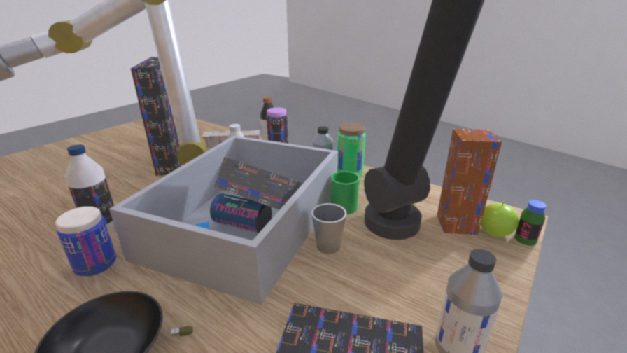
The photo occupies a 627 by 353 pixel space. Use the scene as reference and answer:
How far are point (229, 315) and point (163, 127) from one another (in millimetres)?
592

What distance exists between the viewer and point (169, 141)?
3.173ft

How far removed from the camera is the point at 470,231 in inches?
29.43

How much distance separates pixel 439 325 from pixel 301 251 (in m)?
0.296

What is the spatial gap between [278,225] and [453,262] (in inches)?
13.74

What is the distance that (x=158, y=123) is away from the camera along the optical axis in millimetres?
941

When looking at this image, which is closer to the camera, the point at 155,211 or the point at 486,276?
the point at 486,276

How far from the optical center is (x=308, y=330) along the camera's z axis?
0.524 metres

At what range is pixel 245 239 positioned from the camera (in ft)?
1.784

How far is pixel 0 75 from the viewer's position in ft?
2.422

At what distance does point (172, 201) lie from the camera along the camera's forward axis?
75.6 centimetres

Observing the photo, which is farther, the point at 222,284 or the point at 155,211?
the point at 155,211

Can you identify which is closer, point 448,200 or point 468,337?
point 468,337

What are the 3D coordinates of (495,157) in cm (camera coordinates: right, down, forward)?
(34.7, -3.7, 66.7)

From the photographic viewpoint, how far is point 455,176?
2.276 feet

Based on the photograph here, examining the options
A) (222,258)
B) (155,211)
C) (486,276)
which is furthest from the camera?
(155,211)

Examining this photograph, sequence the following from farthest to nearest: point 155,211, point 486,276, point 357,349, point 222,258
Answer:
1. point 155,211
2. point 222,258
3. point 357,349
4. point 486,276

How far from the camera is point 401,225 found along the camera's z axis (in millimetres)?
723

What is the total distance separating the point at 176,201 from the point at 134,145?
1.896ft

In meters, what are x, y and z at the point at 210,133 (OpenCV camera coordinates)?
(-0.353, -0.148, 1.203)

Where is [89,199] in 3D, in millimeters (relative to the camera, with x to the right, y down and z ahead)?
(-467, 49, 726)

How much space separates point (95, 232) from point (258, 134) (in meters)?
0.657

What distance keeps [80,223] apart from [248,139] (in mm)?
437
